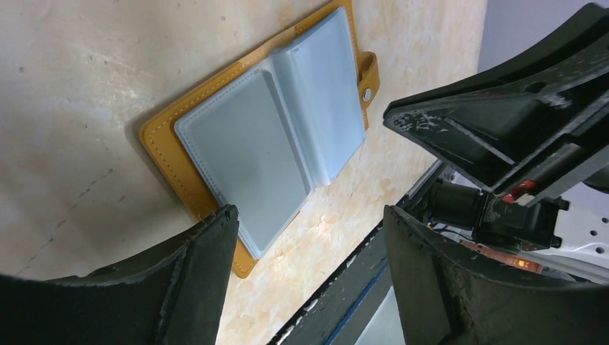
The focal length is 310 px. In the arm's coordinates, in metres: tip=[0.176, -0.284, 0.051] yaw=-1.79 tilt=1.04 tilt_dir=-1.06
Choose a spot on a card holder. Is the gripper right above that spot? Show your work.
Card holder: at (159, 138)
Spot straight below the gripper: (261, 197)
Offset right in the picture ≈ -0.051 m
Offset up in the picture ≈ 0.039 m
Picture right, in the arm's axes = (cos(yaw), sin(yaw)) = (cos(-1.79), sin(-1.79)) = (-0.217, -0.976)
Picture up, in the arm's axes = (-sin(yaw), cos(yaw)) = (0.976, -0.217)
Move = offset right · picture right + offset up · picture up = -0.051 · (-0.217, -0.976) + 0.039 · (0.976, -0.217) = (0.049, 0.041) m
Goal = tip + move = (0.176, -0.284) + (0.049, 0.041) = (0.225, -0.243) m
Length of the move = √(0.049² + 0.041²) = 0.064 m
Lined up (within 0.02 m)? 0.064 ≥ 0.02, so no
